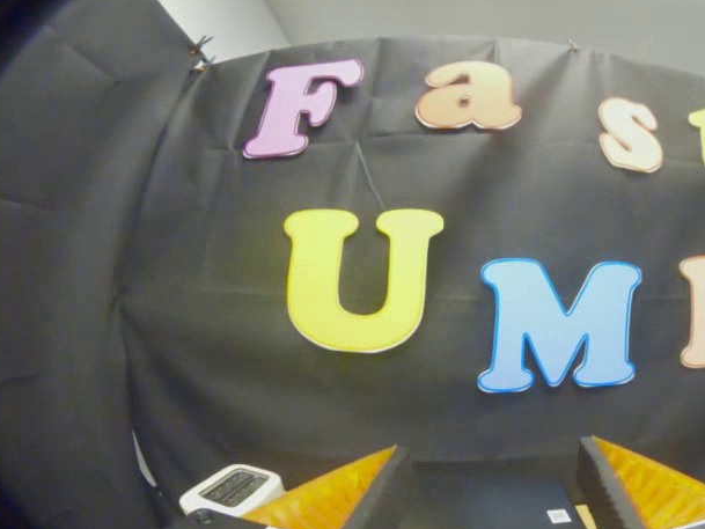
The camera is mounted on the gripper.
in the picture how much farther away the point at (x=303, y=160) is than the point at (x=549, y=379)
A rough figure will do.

21 cm

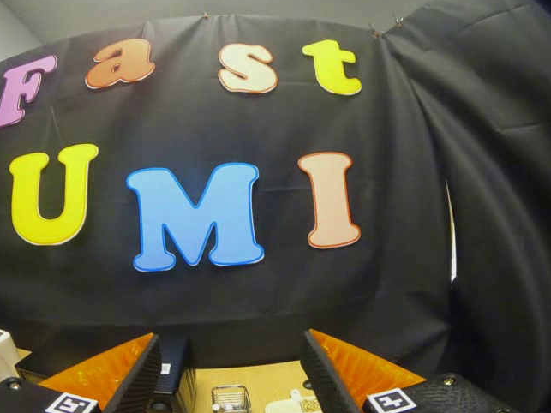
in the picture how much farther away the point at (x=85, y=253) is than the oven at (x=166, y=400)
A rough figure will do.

29 cm

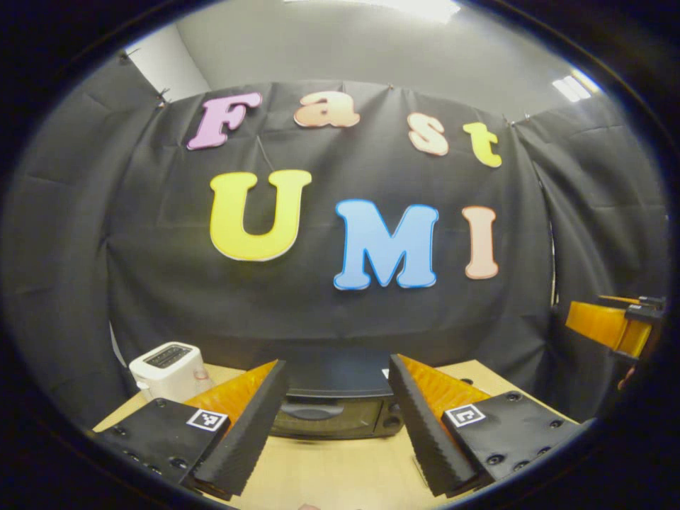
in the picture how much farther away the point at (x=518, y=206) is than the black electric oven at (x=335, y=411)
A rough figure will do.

44 cm

